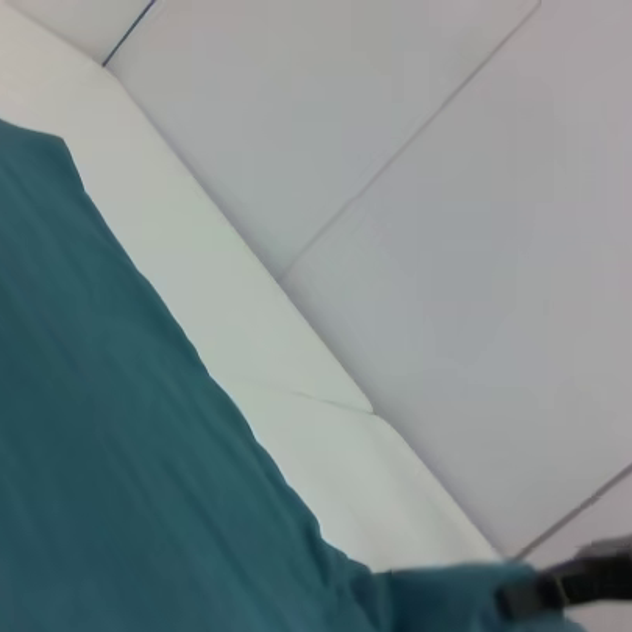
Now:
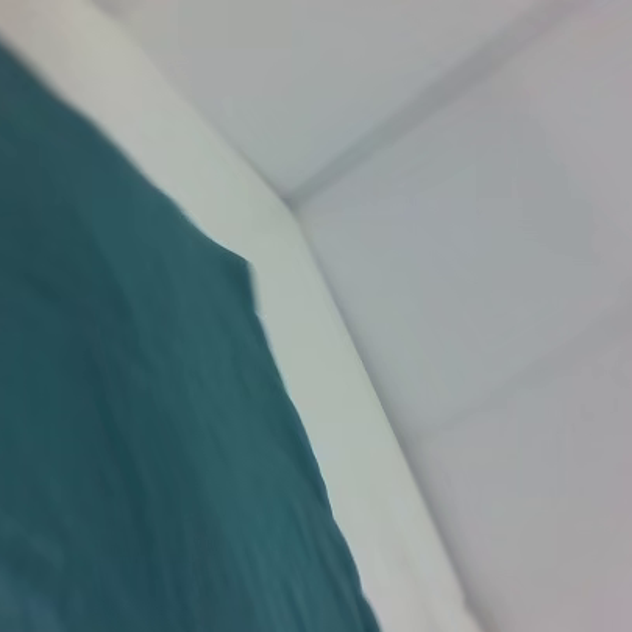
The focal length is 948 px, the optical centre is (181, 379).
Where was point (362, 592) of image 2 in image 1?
[255, 439]
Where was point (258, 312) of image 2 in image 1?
[85, 191]
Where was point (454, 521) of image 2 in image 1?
[348, 339]
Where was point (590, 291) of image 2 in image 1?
[420, 68]
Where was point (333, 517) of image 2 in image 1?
[208, 373]
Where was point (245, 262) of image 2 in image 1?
[59, 141]
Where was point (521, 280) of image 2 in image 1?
[352, 76]
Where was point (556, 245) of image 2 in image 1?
[376, 30]
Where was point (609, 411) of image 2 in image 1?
[465, 186]
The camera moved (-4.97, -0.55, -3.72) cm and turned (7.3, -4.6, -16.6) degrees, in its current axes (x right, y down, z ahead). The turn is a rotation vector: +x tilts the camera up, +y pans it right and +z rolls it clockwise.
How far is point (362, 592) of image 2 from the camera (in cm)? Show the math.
In image 1: (255, 439)
Lens distortion: small
Without the rotation = (255, 439) rotated by (-7.3, 4.6, 16.6) degrees = (295, 592)
Disparity in x = 295 − 362 = -67 px
Pixels from centre = 295 − 181 = 114 px
Depth = (focal length × move right − pixels from centre × move ahead) / disparity = (948 × (-4.97) − 114 × (-3.72)) / (-67) = (-4711.56 − (-424.08)) / (-67) = -4287.48 / (-67) = 64.0 cm
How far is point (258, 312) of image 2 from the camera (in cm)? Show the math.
In image 1: (85, 191)
Lens distortion: small
Without the rotation = (85, 191) rotated by (-7.3, 4.6, 16.6) degrees = (201, 305)
Disparity in x = 201 − 258 = -57 px
Pixels from centre = 201 − 181 = 20 px
Depth = (focal length × move right − pixels from centre × move ahead) / disparity = (948 × (-4.97) − 20 × (-3.72)) / (-57) = (-4711.56 − (-74.4)) / (-57) = -4637.16 / (-57) = 81.4 cm
